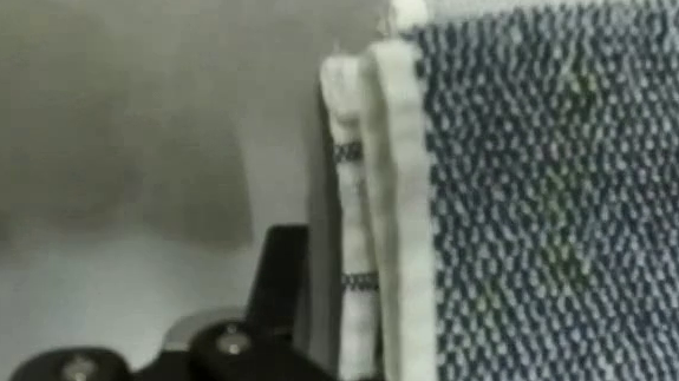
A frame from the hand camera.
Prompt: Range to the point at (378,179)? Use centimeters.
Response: 16.4 cm

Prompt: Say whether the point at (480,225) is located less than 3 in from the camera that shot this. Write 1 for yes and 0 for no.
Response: 0

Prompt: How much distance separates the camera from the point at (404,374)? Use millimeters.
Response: 163 mm

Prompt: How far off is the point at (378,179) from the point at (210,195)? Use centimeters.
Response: 3.5 cm

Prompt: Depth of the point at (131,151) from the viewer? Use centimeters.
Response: 16.8 cm

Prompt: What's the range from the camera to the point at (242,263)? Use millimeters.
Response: 180 mm

